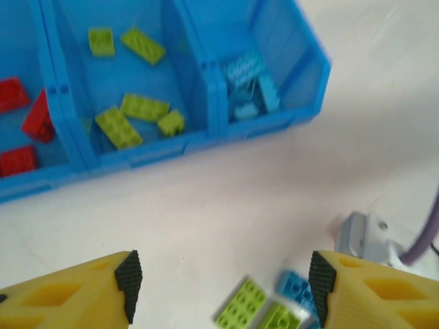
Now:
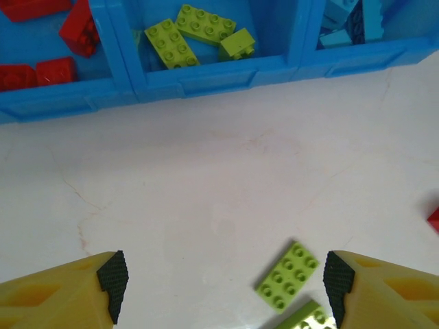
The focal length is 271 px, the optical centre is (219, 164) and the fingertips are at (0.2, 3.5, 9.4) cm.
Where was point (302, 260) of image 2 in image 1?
[253, 293]
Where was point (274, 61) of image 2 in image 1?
[199, 135]
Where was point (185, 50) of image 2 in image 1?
[130, 131]
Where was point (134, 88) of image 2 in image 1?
[89, 169]
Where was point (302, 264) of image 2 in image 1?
[253, 297]
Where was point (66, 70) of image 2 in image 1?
[29, 158]
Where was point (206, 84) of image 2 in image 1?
[149, 157]
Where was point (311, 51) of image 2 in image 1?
[225, 126]
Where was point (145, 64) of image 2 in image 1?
[96, 148]
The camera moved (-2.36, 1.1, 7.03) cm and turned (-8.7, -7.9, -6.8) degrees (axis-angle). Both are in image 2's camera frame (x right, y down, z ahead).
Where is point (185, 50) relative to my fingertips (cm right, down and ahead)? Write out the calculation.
Match in image 1: (130, 131)
Lens distortion: small
With the camera's turn undone = (130, 131) rotated by (8.7, 7.9, 6.8) degrees = (175, 82)
Disparity in y = 82 - 50 = 32 px
Pixels from centre = 82 - 164 = -82 px
Depth = (focal length * move down - pixels from centre * move ahead) / disparity = (271 * 1.1 - (-82) * 7.03) / 32 = (298.1 - (-576.46)) / 32 = 874.56 / 32 = 27.3 cm
Right of the camera = (x - centre x) * depth / focal length = (185 - 219) * 27.3 / 271 = -3.4 cm
Down from the camera = (y - centre y) * depth / focal length = (50 - 164) * 27.3 / 271 = -11.5 cm
From the fingertips = (right, down, depth) - fingertips = (-3.4, -11.5, 27.3) - (0.2, 3.5, 9.4) = (-3.6, -15.0, 17.9) cm
Between the fingers? no
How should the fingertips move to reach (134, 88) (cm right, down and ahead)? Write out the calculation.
Match in image 1: (89, 169)
Lens distortion: small
With the camera's turn undone = (89, 169) rotated by (8.7, 7.9, 6.8) degrees = (134, 116)
Disparity in y = 116 - 88 = 28 px
Pixels from centre = 116 - 164 = -48 px
Depth = (focal length * move down - pixels from centre * move ahead) / disparity = (271 * 1.1 - (-48) * 7.03) / 28 = (298.1 - (-337.44)) / 28 = 635.54 / 28 = 22.7 cm
Right of the camera = (x - centre x) * depth / focal length = (134 - 219) * 22.7 / 271 = -7.1 cm
Down from the camera = (y - centre y) * depth / focal length = (88 - 164) * 22.7 / 271 = -6.4 cm
From the fingertips = (right, down, depth) - fingertips = (-7.1, -6.4, 22.7) - (0.2, 3.5, 9.4) = (-7.3, -9.9, 13.3) cm
Between the fingers? no
